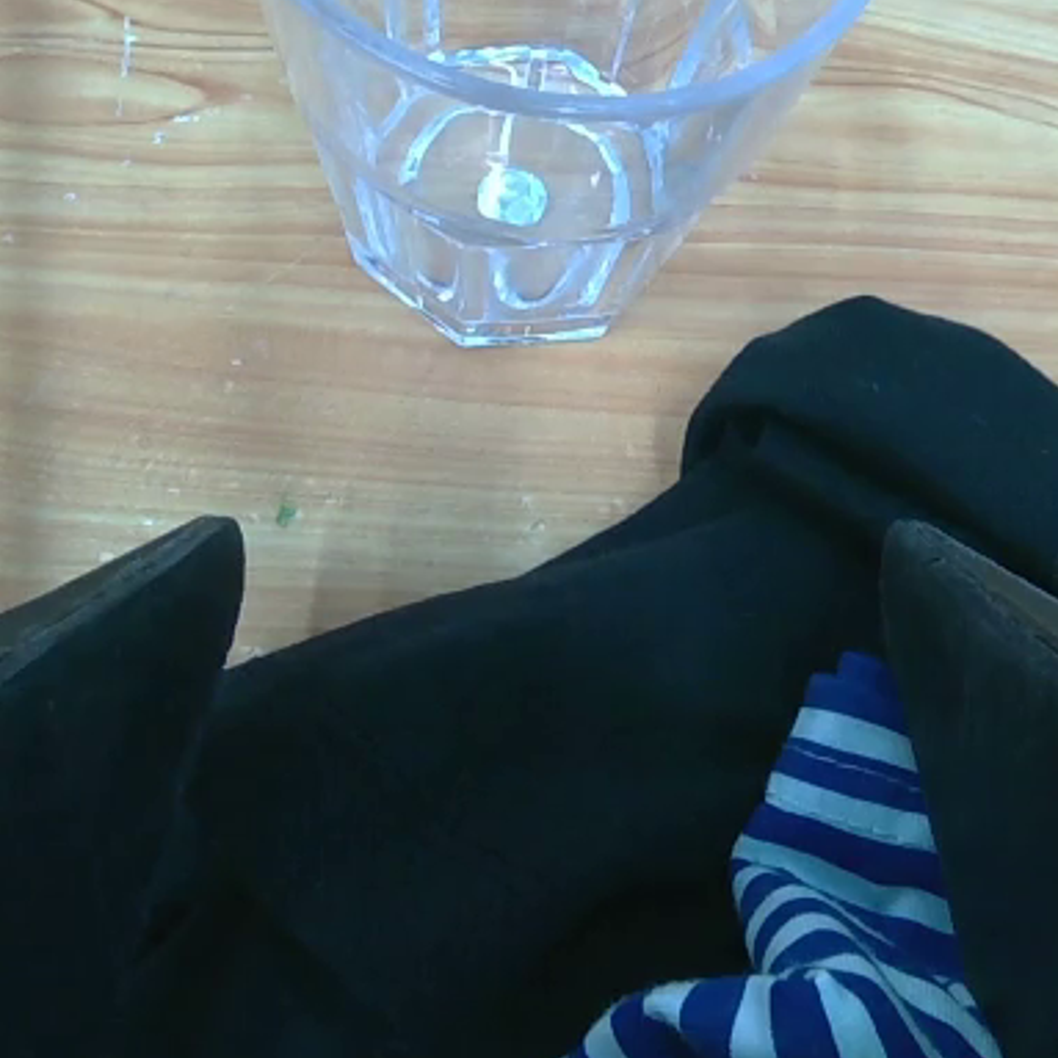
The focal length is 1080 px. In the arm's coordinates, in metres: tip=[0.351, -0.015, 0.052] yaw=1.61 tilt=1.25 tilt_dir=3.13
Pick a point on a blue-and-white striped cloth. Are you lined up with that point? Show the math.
Blue-and-white striped cloth: pixel (860, 943)
Where the gripper would land if lowered straight down: (547, 565)
Offset right in the picture ~ 0.031 m
Offset up in the picture ~ -0.047 m
Picture right, in the arm's axes = (cos(yaw), sin(yaw)) = (cos(1.61), sin(1.61)) = (-0.039, 0.999)
Picture up, in the arm's axes = (-sin(yaw), cos(yaw)) = (-0.999, -0.039)
Move = offset right * picture right + offset up * picture up = 0.031 * (-0.039, 0.999) + (-0.047) * (-0.999, -0.039) = (0.046, 0.033) m
Goal = tip + move = (0.351, -0.015) + (0.046, 0.033) = (0.397, 0.018) m
Distance to move = sqrt(0.046**2 + 0.033**2) = 0.057 m
Lined up (within 0.02 m)? 0.057 >= 0.02, so no
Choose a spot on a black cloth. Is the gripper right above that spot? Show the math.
Black cloth: pixel (556, 691)
Where the gripper would land if lowered straight down: (547, 565)
Offset right in the picture ~ 0.001 m
Offset up in the picture ~ -0.019 m
Picture right, in the arm's axes = (cos(yaw), sin(yaw)) = (cos(1.61), sin(1.61)) = (-0.039, 0.999)
Picture up, in the arm's axes = (-sin(yaw), cos(yaw)) = (-0.999, -0.039)
Move = offset right * picture right + offset up * picture up = 0.001 * (-0.039, 0.999) + (-0.019) * (-0.999, -0.039) = (0.019, 0.002) m
Goal = tip + move = (0.351, -0.015) + (0.019, 0.002) = (0.370, -0.013) m
Distance to move = sqrt(0.019**2 + 0.002**2) = 0.019 m
Lined up (within 0.02 m)? 0.019 < 0.02, so yes
